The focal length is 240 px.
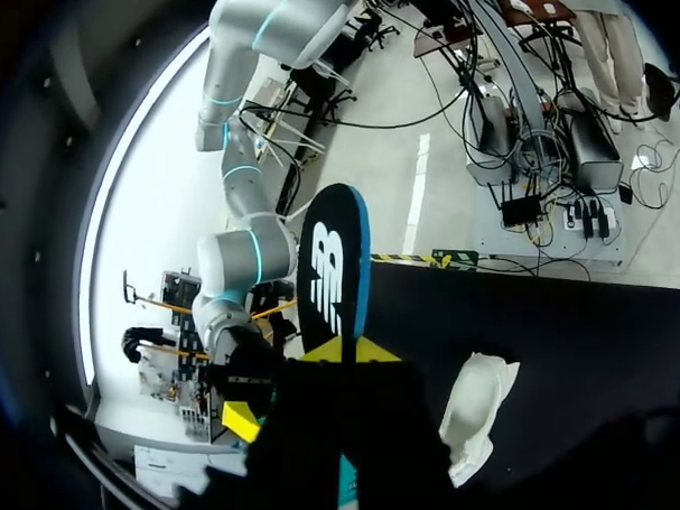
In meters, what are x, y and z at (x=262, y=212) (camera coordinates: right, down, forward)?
(-0.136, -0.075, 0.397)

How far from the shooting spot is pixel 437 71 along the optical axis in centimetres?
159.5

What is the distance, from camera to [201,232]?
2548mm

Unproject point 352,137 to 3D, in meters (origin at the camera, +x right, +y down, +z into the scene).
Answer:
(0.131, -1.306, 2.395)

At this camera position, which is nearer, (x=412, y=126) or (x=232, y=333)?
(x=232, y=333)

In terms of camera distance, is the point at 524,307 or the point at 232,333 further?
the point at 524,307

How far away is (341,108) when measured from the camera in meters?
2.864

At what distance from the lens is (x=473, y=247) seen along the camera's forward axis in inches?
43.03

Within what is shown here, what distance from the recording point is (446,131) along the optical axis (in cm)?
141.0

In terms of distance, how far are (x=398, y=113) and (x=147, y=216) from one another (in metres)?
2.958

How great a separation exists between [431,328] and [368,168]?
1.845 m

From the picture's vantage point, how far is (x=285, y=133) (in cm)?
296.7

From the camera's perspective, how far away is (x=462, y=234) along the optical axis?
117.8 cm

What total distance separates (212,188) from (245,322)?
286.4 cm

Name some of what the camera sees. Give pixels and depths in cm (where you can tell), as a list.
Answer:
- insole [333, 263]
- shoe [476, 409]: 24.8 cm

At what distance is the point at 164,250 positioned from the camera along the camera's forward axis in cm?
224.0

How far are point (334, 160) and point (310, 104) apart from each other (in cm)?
101.4

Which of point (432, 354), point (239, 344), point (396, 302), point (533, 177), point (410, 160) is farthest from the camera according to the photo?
point (410, 160)
